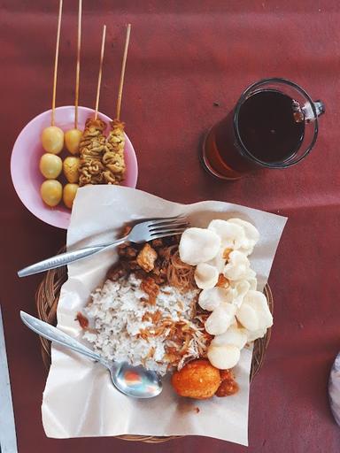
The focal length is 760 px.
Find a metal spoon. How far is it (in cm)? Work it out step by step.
Location: (118, 370)
Endpoints: (20, 315), (158, 393)
Size in pixels = sqrt((158 - 20)^2 + (393 - 315)^2) = 159 px
Actual size: about 17.4 cm
Distance from the camera = focal length * actual size / size in pixels = 760 * 17.4 / 159 = 83.2 cm
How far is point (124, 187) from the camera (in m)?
0.81
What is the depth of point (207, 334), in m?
0.82
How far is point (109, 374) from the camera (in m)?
0.84
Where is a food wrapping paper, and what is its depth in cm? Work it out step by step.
Location: (88, 379)
Endpoints: (125, 433), (155, 196)
Size in pixels = sqrt((155 - 125)^2 + (433 - 196)^2) = 239 px
Actual size: about 25.8 cm
Distance from the camera = focal length * actual size / size in pixels = 760 * 25.8 / 239 = 82.0 cm
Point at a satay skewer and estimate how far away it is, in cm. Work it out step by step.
Location: (117, 132)
Endpoints: (112, 183), (127, 24)
Size in pixels = sqrt((127 - 112)^2 + (183 - 24)^2) = 160 px
Actual size: about 16.9 cm
Distance from the camera = focal length * actual size / size in pixels = 760 * 16.9 / 160 = 80.3 cm
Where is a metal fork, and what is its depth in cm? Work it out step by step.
Location: (133, 236)
Endpoints: (18, 273), (186, 220)
Size in pixels = sqrt((186 - 18)^2 + (273 - 220)^2) = 176 px
Actual size: about 19.0 cm
Distance from the camera = focal length * actual size / size in pixels = 760 * 19.0 / 176 = 82.0 cm
